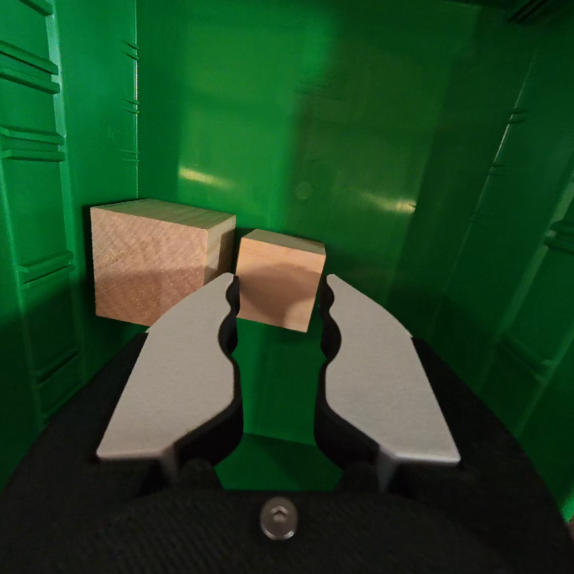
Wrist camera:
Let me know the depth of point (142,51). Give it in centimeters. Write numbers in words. sixteen centimetres
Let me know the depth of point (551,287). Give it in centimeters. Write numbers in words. twelve centimetres
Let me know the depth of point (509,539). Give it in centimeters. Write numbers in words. five centimetres
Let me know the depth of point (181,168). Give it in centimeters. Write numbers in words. seventeen centimetres
